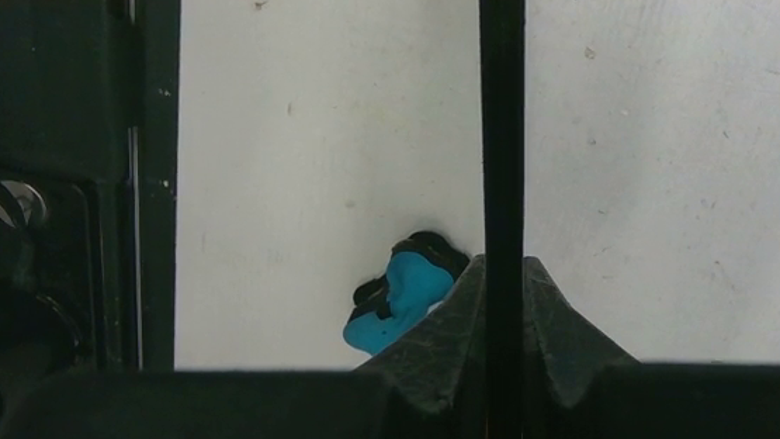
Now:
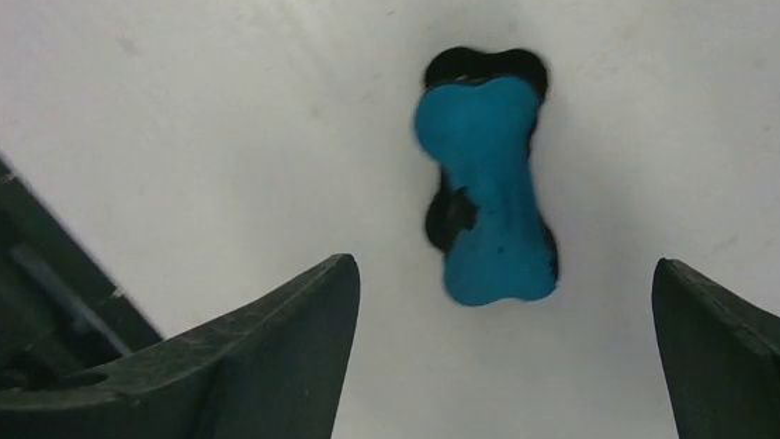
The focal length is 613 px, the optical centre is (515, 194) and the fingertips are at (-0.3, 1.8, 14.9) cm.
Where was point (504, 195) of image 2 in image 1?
[406, 312]
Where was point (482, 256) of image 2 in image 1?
[373, 329]
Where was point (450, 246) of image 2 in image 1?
[362, 313]
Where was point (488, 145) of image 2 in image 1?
[415, 289]
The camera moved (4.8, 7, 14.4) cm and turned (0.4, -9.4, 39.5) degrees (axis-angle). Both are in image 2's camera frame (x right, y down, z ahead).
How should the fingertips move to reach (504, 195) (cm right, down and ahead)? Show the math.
In image 1: (406, 312)
Lens distortion: small
With the camera's turn undone = (406, 312) rotated by (-0.4, 9.4, -39.5) degrees = (601, 325)
Shift in y = 325 - 195 = 130 px
Pixels from centre = 325 - 194 = 131 px
Depth = (focal length * move down - pixels from centre * move ahead) / shift = (613 * 7 - 131 * 14.4) / 130 = (4291 - 1886.4) / 130 = 2404.6 / 130 = 18.5 cm
Right of the camera = (x - centre x) * depth / focal length = (504 - 515) * 18.5 / 613 = -0.3 cm
Down from the camera = (y - centre y) * depth / focal length = (195 - 194) * 18.5 / 613 = 0.0 cm
From the fingertips = (right, down, depth) - fingertips = (-0.3, 0.0, 18.5) - (-0.3, 1.8, 14.9) = (0.0, -1.8, 3.6) cm
If I closed now, would that point be between the fingertips? no
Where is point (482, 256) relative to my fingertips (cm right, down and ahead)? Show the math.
In image 1: (373, 329)
Lens distortion: small
With the camera's turn undone = (373, 329) rotated by (-0.4, 9.4, -39.5) degrees = (586, 358)
Shift in x = 586 - 482 = 104 px
Pixels from centre = 586 - 515 = 71 px
Depth = (focal length * move right - pixels from centre * move ahead) / shift = (613 * 4.8 - 71 * 14.4) / 104 = (2942.4 - 1022.4) / 104 = 1920 / 104 = 18.5 cm
Right of the camera = (x - centre x) * depth / focal length = (482 - 515) * 18.5 / 613 = -1.0 cm
Down from the camera = (y - centre y) * depth / focal length = (256 - 194) * 18.5 / 613 = 1.9 cm
From the fingertips = (right, down, depth) - fingertips = (-1.0, 1.9, 18.5) - (-0.3, 1.8, 14.9) = (-0.7, 0.1, 3.6) cm
If I closed now, would that point be between the fingertips? no
